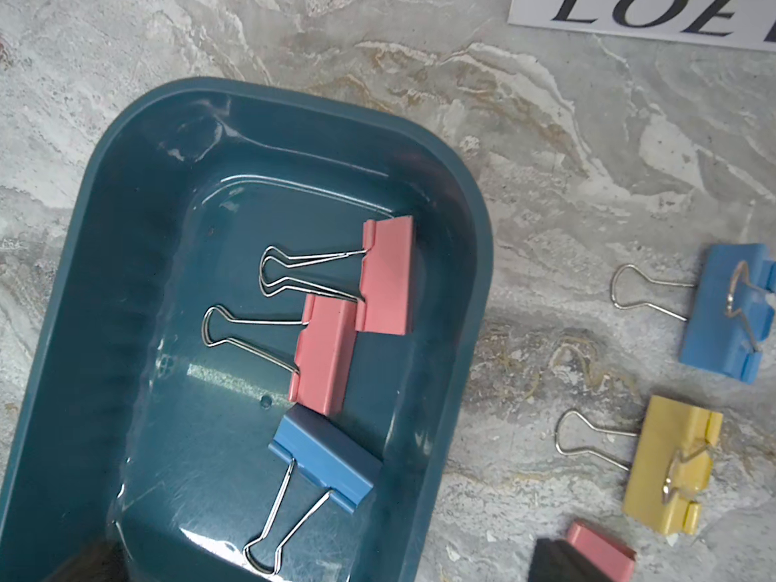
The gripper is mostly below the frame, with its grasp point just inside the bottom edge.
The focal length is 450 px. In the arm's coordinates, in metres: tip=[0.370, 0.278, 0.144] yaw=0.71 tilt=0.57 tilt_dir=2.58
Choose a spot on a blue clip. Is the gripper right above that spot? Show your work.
Blue clip: at (322, 461)
Where the gripper would land: (382, 442)
Offset right in the image ~ -0.027 m
Offset up in the image ~ -0.007 m
Image right, in the arm's axes = (cos(yaw), sin(yaw)) = (cos(0.71), sin(0.71)) = (0.758, 0.652)
Image up, in the arm's axes = (-sin(yaw), cos(yaw)) = (-0.652, 0.758)
Move = offset right * image right + offset up * image up = -0.027 * (0.758, 0.652) + (-0.007) * (-0.652, 0.758) = (-0.016, -0.023) m
Goal = tip + move = (0.370, 0.278) + (-0.016, -0.023) = (0.354, 0.255) m
Length of the move = sqrt((-0.016)**2 + (-0.023)**2) = 0.028 m
Lined up (within 0.02 m)? 0.028 >= 0.02, so no
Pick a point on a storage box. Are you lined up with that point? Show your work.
Storage box: at (43, 400)
Where the gripper would land: (382, 442)
Offset right in the image ~ -0.136 m
Offset up in the image ~ 0.021 m
Image right, in the arm's axes = (cos(yaw), sin(yaw)) = (cos(0.71), sin(0.71)) = (0.758, 0.652)
Image up, in the arm's axes = (-sin(yaw), cos(yaw)) = (-0.652, 0.758)
Move = offset right * image right + offset up * image up = -0.136 * (0.758, 0.652) + 0.021 * (-0.652, 0.758) = (-0.117, -0.073) m
Goal = tip + move = (0.370, 0.278) + (-0.117, -0.073) = (0.253, 0.205) m
Length of the move = sqrt((-0.117)**2 + (-0.073)**2) = 0.138 m
Lined up (within 0.02 m)? 0.138 >= 0.02, so no
